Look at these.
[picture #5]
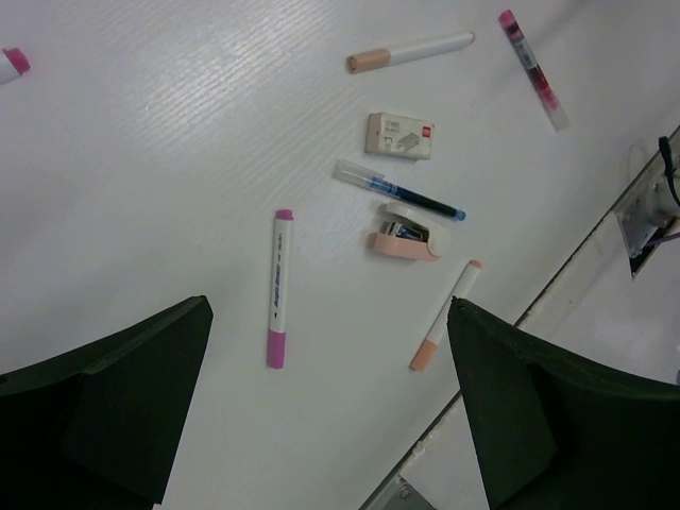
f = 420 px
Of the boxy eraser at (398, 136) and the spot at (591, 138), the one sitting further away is the spot at (591, 138).
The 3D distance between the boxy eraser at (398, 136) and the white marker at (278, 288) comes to 150 mm.
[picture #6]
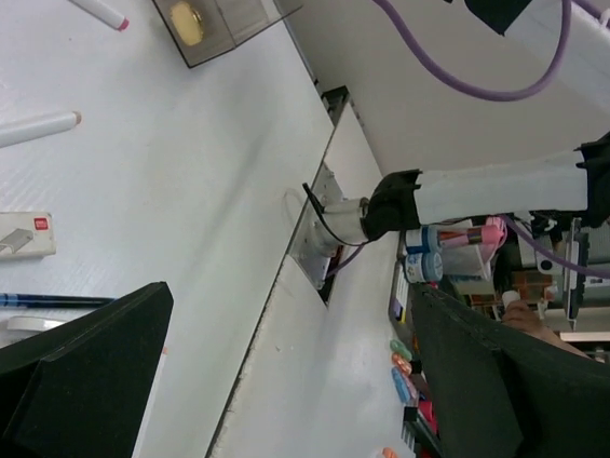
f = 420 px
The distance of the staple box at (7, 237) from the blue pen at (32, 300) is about 47 mm.
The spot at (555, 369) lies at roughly 71 mm from the camera.
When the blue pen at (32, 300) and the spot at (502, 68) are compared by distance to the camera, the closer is the blue pen at (32, 300).
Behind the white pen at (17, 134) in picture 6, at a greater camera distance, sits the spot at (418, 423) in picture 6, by 568 mm.
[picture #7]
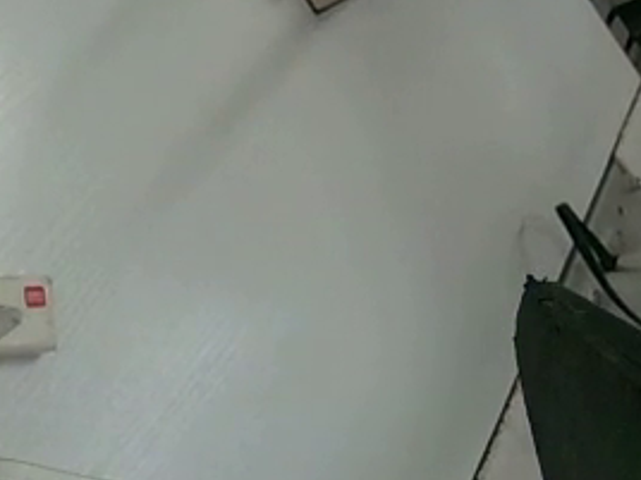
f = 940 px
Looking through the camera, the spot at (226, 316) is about 446 mm away.
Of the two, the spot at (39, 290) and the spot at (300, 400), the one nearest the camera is the spot at (39, 290).
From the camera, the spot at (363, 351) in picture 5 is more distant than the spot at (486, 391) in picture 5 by 261 mm.
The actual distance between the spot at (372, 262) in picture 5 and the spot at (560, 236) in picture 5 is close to 262 mm.
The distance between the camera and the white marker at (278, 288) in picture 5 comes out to 311 mm.
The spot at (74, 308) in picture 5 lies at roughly 252 mm from the camera.
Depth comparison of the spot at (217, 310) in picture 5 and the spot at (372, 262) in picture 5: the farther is the spot at (372, 262) in picture 5.
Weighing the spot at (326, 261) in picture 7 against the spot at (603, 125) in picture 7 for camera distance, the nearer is the spot at (326, 261) in picture 7.
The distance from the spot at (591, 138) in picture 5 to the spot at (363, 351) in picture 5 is 360 mm.
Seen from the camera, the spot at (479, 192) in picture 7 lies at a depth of 595 mm.
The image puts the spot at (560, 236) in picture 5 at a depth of 482 mm.
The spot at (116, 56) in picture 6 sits 383 mm from the camera.
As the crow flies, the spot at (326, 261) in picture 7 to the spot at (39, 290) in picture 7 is 170 mm.
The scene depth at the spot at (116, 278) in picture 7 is 410 mm.
